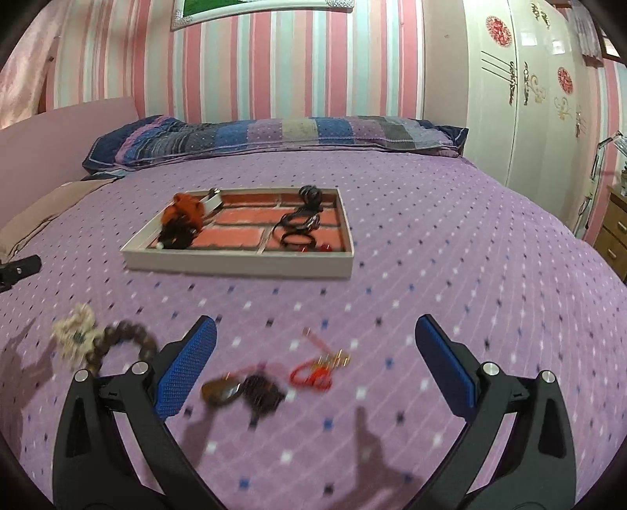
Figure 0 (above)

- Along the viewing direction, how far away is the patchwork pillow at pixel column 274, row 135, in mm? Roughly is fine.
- 1014 mm.
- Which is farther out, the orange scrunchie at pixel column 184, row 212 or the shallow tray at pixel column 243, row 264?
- The orange scrunchie.
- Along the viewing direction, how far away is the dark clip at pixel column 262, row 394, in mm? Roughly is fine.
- 145 mm.
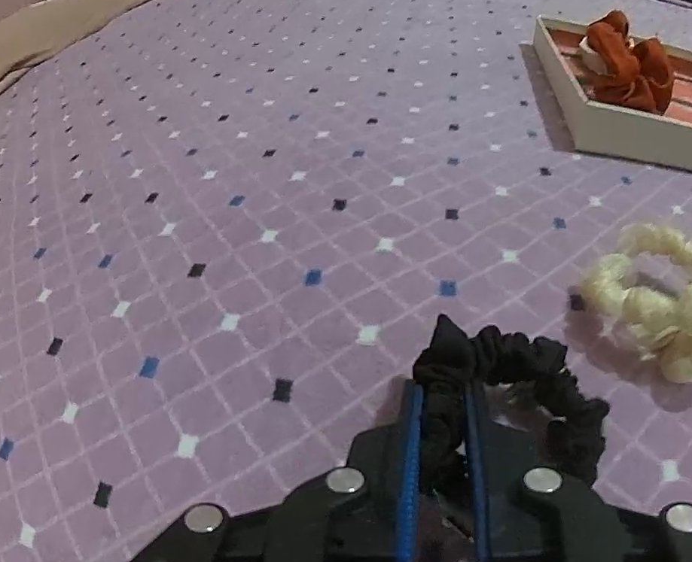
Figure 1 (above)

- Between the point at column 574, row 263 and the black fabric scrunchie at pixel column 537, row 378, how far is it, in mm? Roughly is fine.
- 92 mm.
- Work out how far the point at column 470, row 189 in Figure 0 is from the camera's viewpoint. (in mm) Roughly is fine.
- 595 mm.
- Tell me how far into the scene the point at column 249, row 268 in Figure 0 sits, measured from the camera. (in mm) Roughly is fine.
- 280 mm.
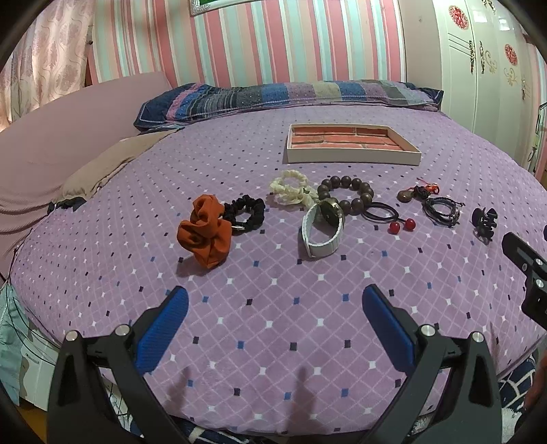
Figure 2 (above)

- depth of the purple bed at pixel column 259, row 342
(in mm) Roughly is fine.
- 184 mm.
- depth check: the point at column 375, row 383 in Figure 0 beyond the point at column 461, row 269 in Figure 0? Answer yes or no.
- No.
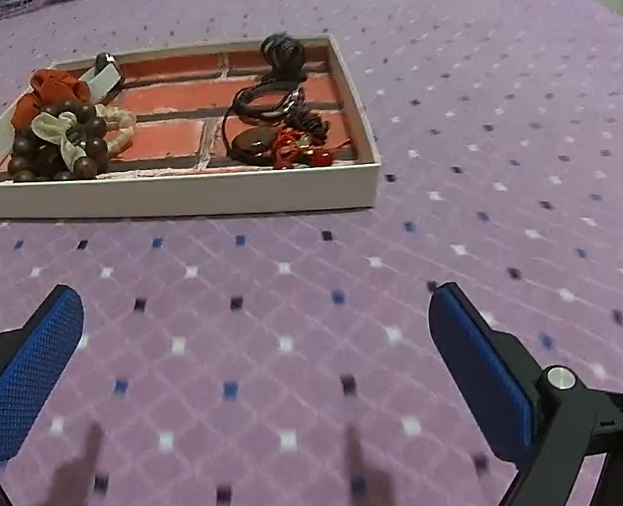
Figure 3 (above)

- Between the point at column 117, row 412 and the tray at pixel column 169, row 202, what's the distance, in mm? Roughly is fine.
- 139 mm.
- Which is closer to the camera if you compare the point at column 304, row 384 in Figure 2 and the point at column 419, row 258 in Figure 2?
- The point at column 304, row 384 in Figure 2.
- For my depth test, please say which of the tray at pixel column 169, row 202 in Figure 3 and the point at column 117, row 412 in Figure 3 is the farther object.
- The tray at pixel column 169, row 202 in Figure 3.
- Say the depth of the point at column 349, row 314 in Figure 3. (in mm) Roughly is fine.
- 218 mm.
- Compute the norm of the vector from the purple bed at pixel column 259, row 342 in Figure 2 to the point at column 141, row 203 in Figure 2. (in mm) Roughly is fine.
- 399 mm.
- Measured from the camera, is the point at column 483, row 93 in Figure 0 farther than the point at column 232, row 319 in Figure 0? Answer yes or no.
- Yes.
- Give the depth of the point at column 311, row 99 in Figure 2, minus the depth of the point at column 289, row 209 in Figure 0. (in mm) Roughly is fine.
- 633 mm.
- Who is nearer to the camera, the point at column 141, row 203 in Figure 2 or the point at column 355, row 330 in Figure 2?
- The point at column 355, row 330 in Figure 2.
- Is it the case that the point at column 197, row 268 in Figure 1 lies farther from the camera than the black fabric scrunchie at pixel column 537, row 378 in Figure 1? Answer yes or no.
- Yes.
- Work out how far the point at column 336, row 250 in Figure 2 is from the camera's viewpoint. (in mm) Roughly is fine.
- 248 mm.
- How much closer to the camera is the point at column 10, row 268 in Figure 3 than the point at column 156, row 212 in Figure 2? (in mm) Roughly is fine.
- 136 mm.
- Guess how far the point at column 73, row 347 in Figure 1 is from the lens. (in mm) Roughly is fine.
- 170 mm.
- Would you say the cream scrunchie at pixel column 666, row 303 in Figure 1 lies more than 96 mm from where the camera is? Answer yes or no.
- Yes.
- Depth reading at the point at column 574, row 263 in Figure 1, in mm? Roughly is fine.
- 186 mm.
